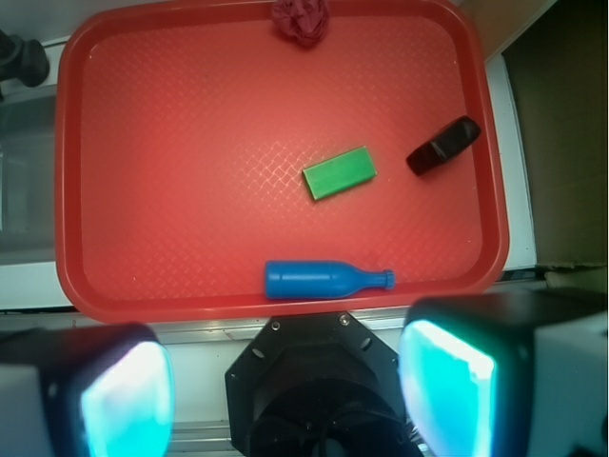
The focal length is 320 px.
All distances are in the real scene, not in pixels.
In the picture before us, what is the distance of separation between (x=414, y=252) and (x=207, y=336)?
20.3cm

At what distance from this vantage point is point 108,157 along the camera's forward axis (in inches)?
11.23

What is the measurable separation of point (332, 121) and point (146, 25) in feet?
0.675

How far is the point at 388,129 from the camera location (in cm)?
29.6

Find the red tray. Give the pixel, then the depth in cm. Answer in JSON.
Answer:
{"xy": [190, 305], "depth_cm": 26.9}

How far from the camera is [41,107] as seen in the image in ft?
0.953

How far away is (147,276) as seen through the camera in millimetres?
280

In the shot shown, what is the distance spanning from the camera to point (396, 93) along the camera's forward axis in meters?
0.299

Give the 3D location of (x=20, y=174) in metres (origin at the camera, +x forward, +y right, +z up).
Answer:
(0.286, -0.263, 0.057)

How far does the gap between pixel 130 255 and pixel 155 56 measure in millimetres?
192

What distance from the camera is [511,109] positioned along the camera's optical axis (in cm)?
30.3

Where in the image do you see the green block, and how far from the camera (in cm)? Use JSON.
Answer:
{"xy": [340, 172], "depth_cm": 28.2}

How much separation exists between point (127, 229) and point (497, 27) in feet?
1.274

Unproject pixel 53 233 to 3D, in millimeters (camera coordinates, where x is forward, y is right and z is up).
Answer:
(265, -208, -1)

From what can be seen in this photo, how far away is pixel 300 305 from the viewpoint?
263 millimetres

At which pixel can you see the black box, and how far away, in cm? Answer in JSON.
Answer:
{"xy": [442, 146], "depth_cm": 25.3}

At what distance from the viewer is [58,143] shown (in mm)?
271
